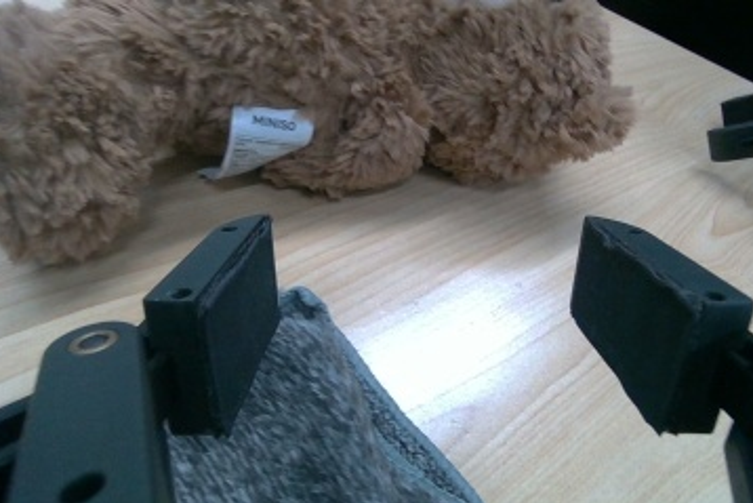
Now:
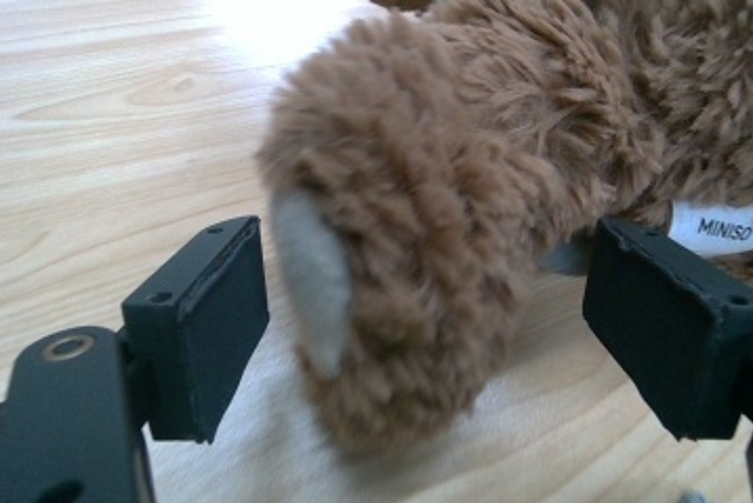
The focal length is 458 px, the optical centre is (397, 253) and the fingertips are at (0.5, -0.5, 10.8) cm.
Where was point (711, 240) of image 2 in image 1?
[267, 130]
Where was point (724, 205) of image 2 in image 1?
[269, 107]
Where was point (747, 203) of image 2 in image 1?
[285, 106]
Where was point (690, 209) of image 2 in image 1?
[245, 110]
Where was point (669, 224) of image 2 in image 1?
[231, 119]
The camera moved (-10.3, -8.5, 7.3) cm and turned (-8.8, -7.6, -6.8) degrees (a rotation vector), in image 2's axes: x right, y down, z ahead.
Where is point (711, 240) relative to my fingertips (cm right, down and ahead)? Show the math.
Same point in image 1: (267, 130)
Lens distortion: small
Without the rotation = (267, 130) rotated by (8.8, 7.6, 6.8) degrees = (345, 44)
Shift in x = 345 - 711 = -366 px
Pixels from centre = 345 - 397 = -52 px
Depth = (focal length * move right - pixels from centre * move ahead) / shift = (458 * (-10.3) - (-52) * 7.3) / (-366) = (-4717.4 - (-379.6)) / (-366) = -4337.8 / (-366) = 11.9 cm
Right of the camera = (x - centre x) * depth / focal length = (711 - 397) * 11.9 / 458 = 8.2 cm
Down from the camera = (y - centre y) * depth / focal length = (240 - 253) * 11.9 / 458 = -0.3 cm
From the fingertips = (right, down, depth) - fingertips = (8.2, -0.3, 11.9) - (0.5, -0.5, 10.8) = (7.7, 0.2, 1.1) cm
Between the fingers? no
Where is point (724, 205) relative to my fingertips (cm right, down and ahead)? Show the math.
Same point in image 1: (269, 107)
Lens distortion: small
Without the rotation = (269, 107) rotated by (8.8, 7.6, 6.8) degrees = (349, 19)
Shift in x = 349 - 724 = -375 px
Pixels from centre = 349 - 397 = -48 px
Depth = (focal length * move right - pixels from centre * move ahead) / shift = (458 * (-10.3) - (-48) * 7.3) / (-375) = (-4717.4 - (-350.4)) / (-375) = -4367 / (-375) = 11.6 cm
Right of the camera = (x - centre x) * depth / focal length = (724 - 397) * 11.6 / 458 = 8.3 cm
Down from the camera = (y - centre y) * depth / focal length = (205 - 253) * 11.6 / 458 = -1.2 cm
From the fingertips = (right, down, depth) - fingertips = (8.3, -1.2, 11.6) - (0.5, -0.5, 10.8) = (7.8, -0.7, 0.8) cm
Between the fingers? no
